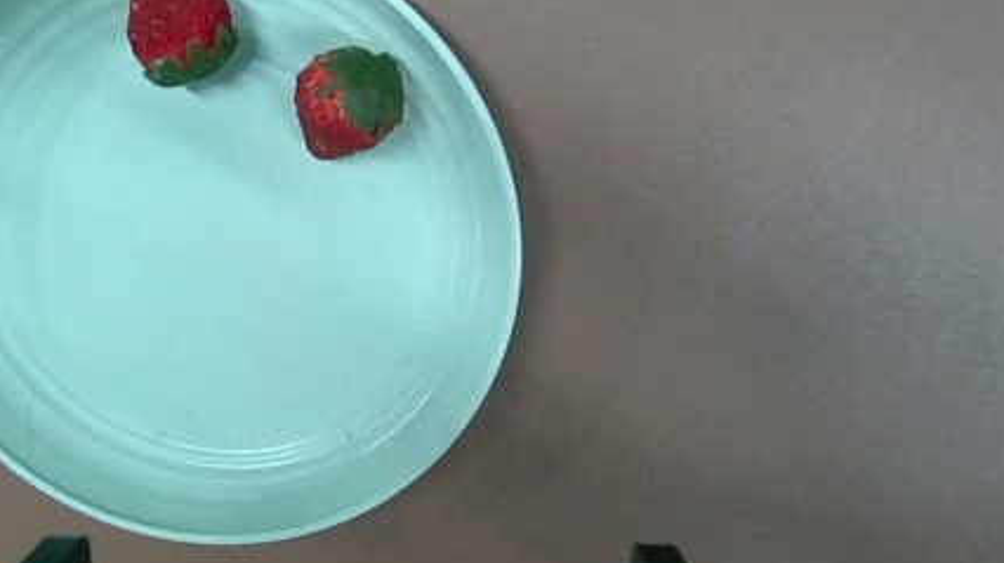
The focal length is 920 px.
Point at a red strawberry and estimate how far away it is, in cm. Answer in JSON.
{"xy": [185, 38], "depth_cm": 25.5}
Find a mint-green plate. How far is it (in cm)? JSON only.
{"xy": [220, 335], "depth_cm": 30.5}
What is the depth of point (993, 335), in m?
0.296
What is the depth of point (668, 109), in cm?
28.2
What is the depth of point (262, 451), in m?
0.312
